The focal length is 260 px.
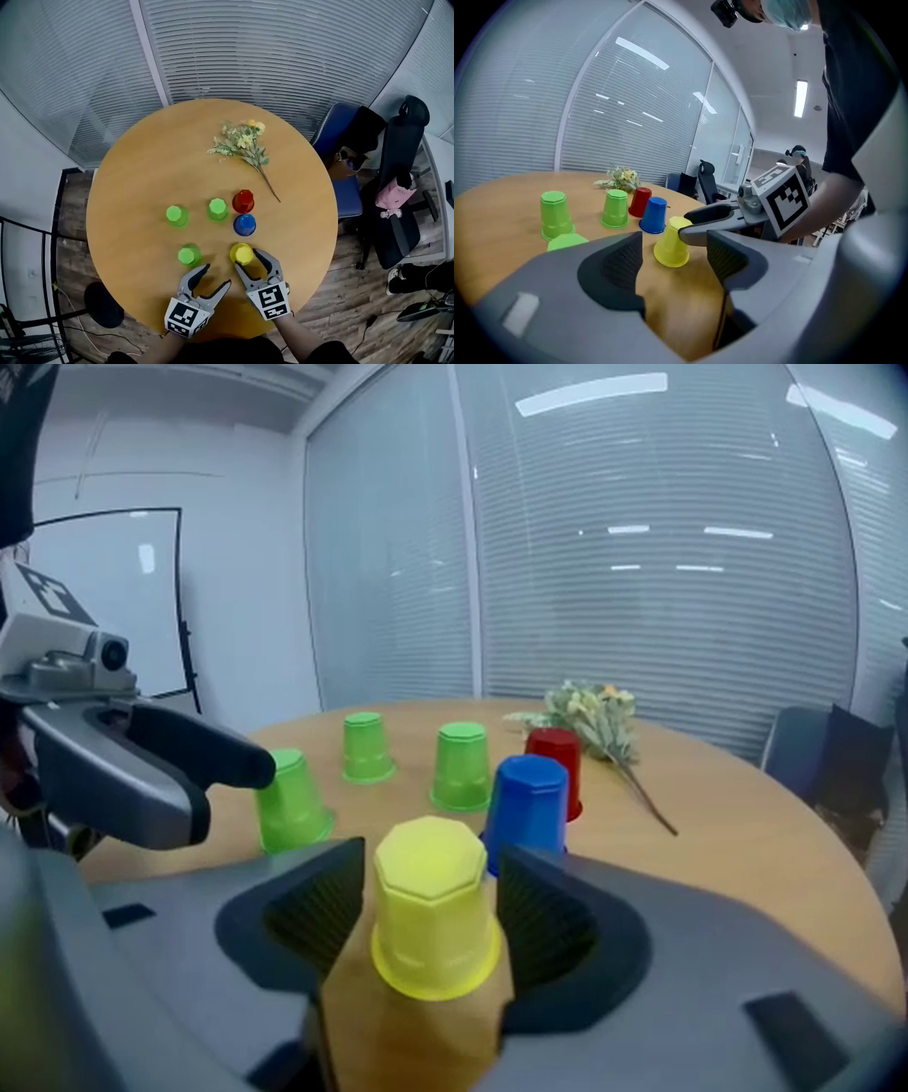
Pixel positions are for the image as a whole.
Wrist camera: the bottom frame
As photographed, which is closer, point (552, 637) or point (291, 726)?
point (291, 726)

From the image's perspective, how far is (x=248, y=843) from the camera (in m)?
0.190

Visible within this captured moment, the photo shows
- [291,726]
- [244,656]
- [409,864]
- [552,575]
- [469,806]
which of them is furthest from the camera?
[244,656]

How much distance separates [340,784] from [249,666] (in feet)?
4.497

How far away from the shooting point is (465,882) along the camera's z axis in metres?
0.105

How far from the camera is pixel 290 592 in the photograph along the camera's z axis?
3.954 ft

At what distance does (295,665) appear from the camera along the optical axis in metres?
1.326

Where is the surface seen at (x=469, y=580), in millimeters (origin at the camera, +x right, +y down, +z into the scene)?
(52, -453, 733)

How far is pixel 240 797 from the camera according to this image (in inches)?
10.17

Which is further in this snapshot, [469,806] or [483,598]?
[483,598]

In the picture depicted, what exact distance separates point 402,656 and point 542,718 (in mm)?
725

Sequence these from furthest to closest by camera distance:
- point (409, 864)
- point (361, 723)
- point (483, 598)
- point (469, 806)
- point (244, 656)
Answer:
point (244, 656)
point (483, 598)
point (361, 723)
point (469, 806)
point (409, 864)

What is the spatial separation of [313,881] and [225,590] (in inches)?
66.48

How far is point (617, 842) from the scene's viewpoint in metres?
0.205

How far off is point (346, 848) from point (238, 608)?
1632 mm

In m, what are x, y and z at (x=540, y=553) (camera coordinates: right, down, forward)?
(0.250, -0.479, 0.623)

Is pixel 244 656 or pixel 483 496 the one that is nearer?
pixel 483 496

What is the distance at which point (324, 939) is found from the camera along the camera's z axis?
6.4 centimetres

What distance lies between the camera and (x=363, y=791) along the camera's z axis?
287 mm

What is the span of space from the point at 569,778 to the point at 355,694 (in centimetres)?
119.0

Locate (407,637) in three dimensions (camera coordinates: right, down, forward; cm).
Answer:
(-18.0, -34.9, 95.4)

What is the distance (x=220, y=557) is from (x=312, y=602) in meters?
0.603

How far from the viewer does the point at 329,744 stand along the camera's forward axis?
0.439m
